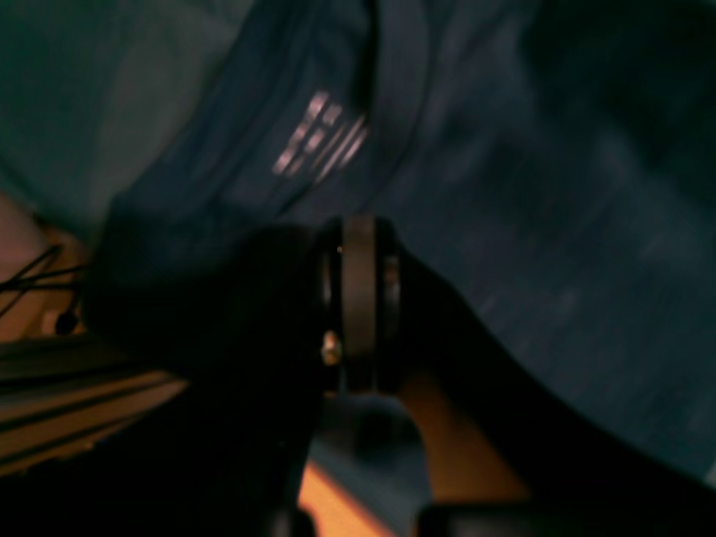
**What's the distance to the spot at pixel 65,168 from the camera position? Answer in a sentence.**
The distance between the lens and the spot at pixel 65,168 is 26.9 centimetres.

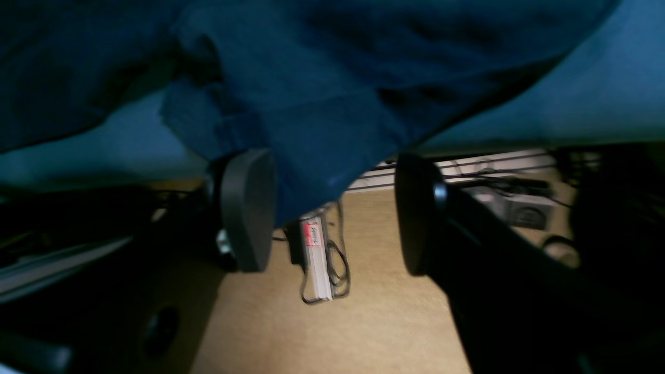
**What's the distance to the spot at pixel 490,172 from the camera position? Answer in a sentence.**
The distance between the lens and the spot at pixel 490,172 is 71.4 centimetres.

